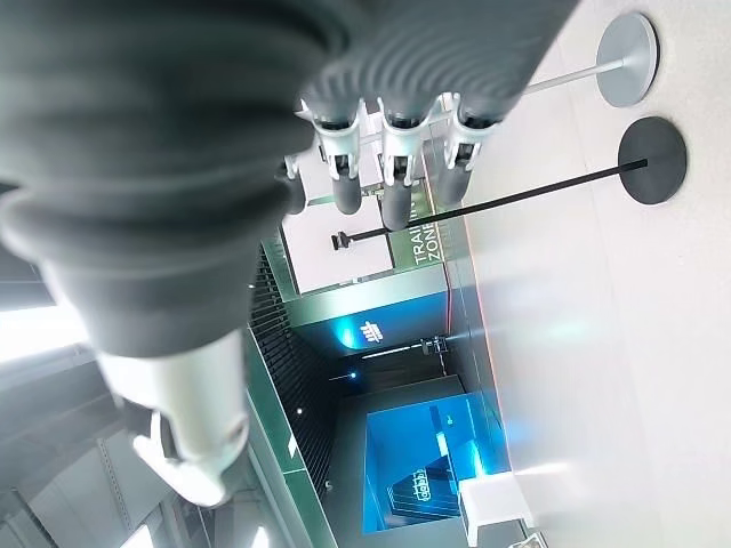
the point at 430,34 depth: 67 mm
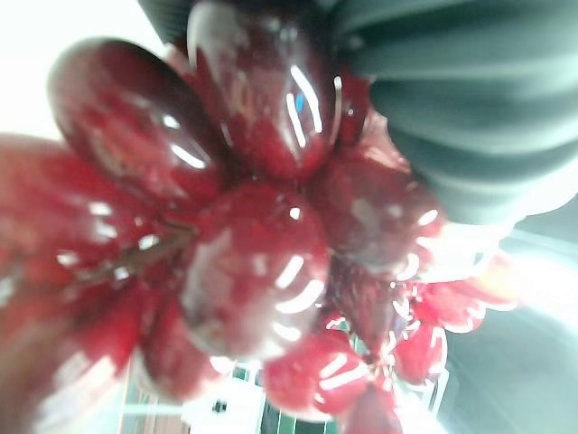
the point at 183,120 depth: 54 mm
